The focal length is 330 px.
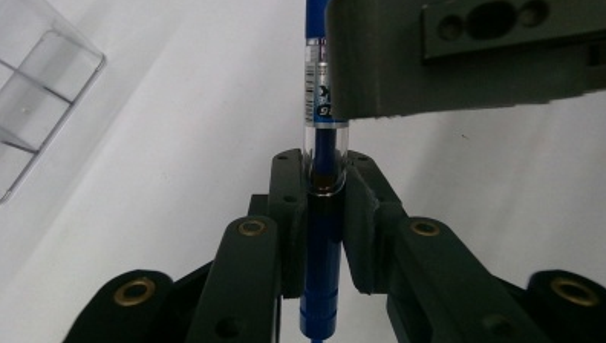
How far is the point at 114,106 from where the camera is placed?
234 mm

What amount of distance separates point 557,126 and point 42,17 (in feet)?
1.241

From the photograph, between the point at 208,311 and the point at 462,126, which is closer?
the point at 208,311

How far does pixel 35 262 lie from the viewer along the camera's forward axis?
212 mm

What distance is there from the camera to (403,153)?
21.6 centimetres

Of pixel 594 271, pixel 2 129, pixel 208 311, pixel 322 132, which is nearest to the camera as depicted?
pixel 208 311

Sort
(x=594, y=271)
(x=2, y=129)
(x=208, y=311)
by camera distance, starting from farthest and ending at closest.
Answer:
(x=2, y=129), (x=594, y=271), (x=208, y=311)

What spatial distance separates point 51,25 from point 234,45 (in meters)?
0.145

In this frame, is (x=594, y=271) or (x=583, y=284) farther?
(x=594, y=271)

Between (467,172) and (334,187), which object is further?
(467,172)

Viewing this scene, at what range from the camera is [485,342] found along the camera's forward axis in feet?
0.156

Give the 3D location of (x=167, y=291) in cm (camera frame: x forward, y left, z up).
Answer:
(6.0, 2.5, -2.2)

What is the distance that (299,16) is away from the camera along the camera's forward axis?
24.3cm

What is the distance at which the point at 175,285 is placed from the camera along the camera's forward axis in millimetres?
65

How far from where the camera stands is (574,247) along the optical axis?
198mm

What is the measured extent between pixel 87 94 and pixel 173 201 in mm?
105

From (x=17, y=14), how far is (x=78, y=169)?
0.462 ft

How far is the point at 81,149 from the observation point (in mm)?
228

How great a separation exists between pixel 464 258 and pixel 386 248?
0.020 metres

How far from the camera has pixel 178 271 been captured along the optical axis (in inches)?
8.12

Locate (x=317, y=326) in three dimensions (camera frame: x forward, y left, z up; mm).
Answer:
(120, -5, -57)

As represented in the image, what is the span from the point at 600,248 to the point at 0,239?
378 mm

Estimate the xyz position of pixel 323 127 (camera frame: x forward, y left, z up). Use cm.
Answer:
(9.5, -0.6, 1.2)
